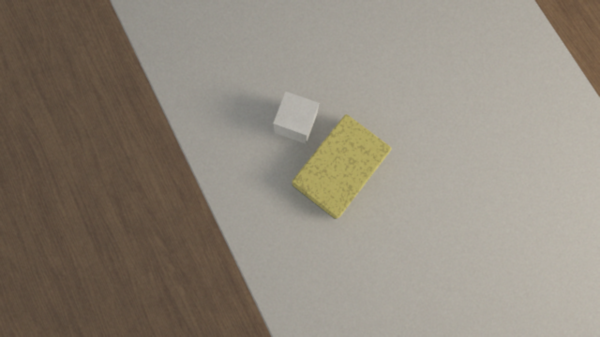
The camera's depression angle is 80°.
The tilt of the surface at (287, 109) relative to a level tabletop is 0°.
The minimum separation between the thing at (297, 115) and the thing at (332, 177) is 18 millimetres.
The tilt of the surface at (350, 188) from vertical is 90°.
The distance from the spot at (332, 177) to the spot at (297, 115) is 88 millimetres.
